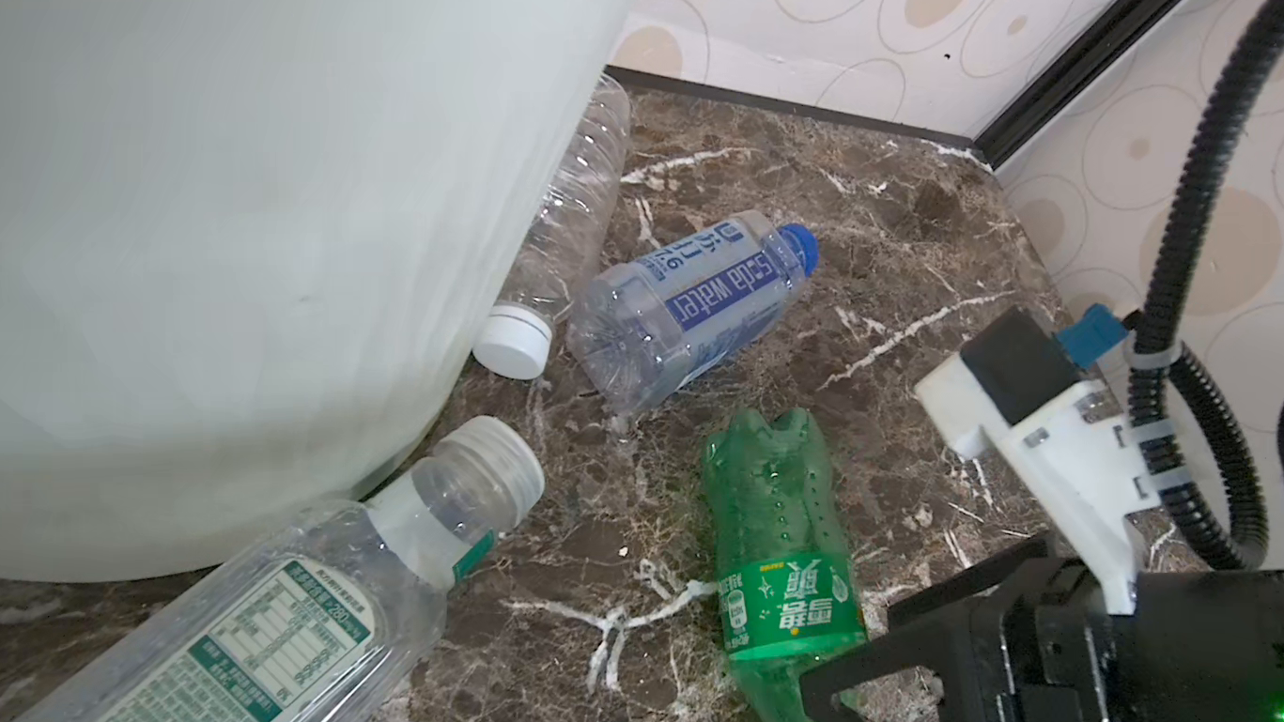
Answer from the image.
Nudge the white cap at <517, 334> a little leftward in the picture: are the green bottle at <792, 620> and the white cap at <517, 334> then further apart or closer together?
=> Further apart
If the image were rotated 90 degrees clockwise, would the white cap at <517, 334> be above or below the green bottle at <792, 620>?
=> Above
